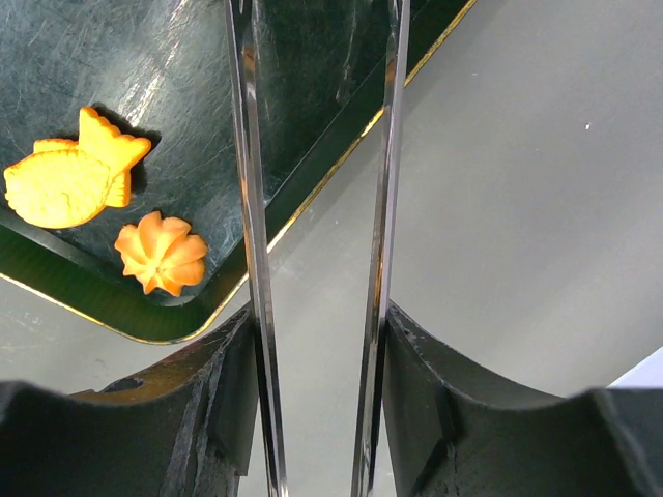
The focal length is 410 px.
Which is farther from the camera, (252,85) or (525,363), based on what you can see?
(525,363)

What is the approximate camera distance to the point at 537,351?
26.6 centimetres

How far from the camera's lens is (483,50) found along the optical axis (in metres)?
0.177

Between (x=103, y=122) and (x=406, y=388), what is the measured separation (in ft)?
0.512

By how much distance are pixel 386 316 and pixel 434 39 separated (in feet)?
0.350

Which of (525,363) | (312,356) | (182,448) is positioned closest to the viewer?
(182,448)

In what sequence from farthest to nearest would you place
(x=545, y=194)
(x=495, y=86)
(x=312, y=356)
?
(x=312, y=356) → (x=545, y=194) → (x=495, y=86)

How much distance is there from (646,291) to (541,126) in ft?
0.458

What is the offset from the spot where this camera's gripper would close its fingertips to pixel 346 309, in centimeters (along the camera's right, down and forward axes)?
(1.2, 1.3, 8.6)

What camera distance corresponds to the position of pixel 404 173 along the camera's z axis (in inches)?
7.90

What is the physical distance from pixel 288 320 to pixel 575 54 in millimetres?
195

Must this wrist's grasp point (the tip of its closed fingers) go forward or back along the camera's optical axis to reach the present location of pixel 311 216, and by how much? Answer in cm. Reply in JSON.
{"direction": "forward", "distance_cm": 5.8}

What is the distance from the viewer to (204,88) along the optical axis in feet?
0.560

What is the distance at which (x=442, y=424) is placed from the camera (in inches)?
2.63

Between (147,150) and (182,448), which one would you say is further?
(147,150)

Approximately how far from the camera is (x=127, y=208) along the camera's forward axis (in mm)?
191

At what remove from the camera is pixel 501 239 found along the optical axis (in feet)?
0.734

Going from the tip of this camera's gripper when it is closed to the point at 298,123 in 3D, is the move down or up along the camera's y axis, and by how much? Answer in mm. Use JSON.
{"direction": "up", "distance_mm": 77}

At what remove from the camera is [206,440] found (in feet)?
0.250

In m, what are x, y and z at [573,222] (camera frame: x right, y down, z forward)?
(0.134, -0.017, 0.223)

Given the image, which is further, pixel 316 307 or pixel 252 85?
pixel 316 307

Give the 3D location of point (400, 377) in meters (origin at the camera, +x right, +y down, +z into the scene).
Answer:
(0.018, 0.032, 0.104)

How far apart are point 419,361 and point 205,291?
5.97 inches

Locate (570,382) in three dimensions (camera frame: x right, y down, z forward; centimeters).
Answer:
(16.9, 9.2, 28.4)

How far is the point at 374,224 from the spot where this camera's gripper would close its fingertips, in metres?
0.076

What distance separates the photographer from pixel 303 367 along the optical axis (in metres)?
0.253

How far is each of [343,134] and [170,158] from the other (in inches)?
3.10
